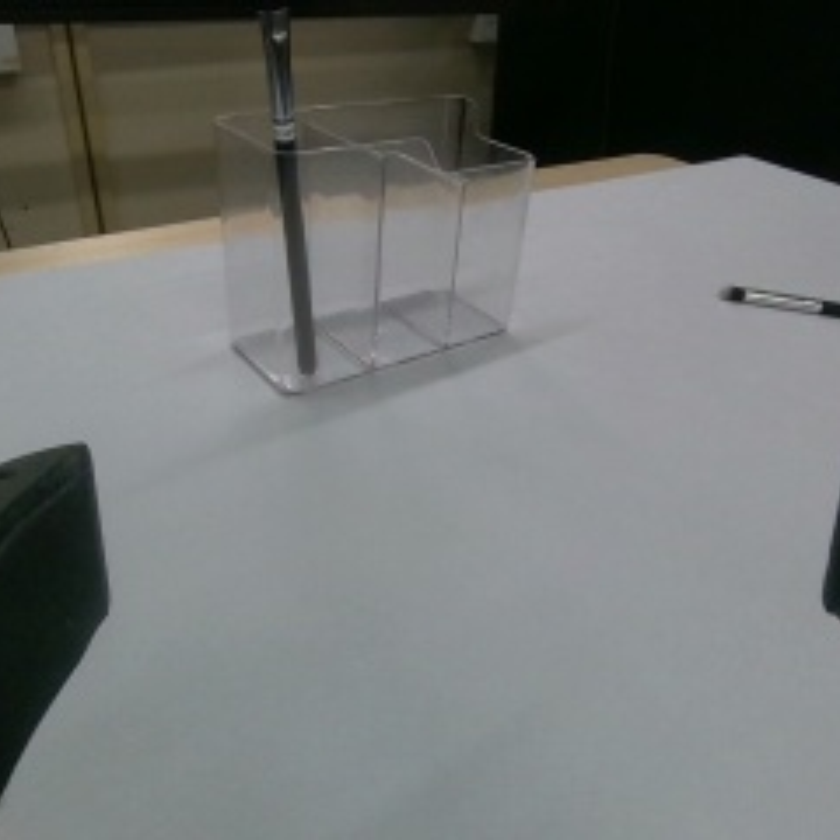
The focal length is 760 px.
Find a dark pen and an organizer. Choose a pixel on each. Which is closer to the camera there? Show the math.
Dark pen: at (747, 295), depth ≈ 42.1 cm
Organizer: at (418, 183), depth ≈ 29.9 cm
Comparison: 29.9 < 42.1
Closer to the camera: organizer
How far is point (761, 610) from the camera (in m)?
0.23
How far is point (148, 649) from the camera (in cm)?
20.9
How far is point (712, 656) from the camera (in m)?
0.22
